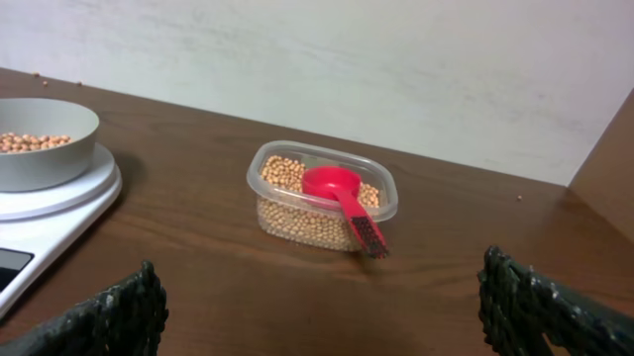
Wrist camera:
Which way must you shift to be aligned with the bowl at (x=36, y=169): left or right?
left
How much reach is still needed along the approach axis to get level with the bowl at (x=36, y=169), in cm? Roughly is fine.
17
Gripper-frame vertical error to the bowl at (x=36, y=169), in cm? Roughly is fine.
down: 3
